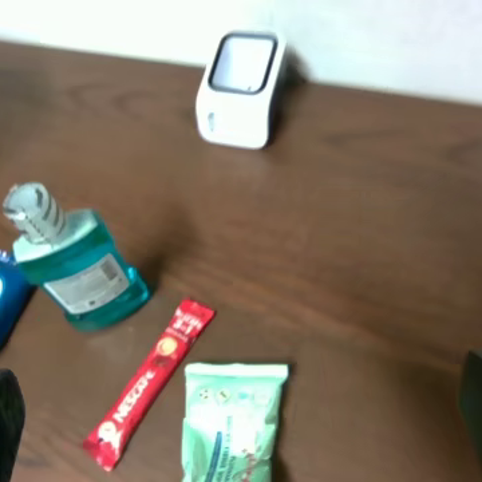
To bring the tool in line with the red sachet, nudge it left.
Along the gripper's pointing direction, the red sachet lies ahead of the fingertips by 18 cm.
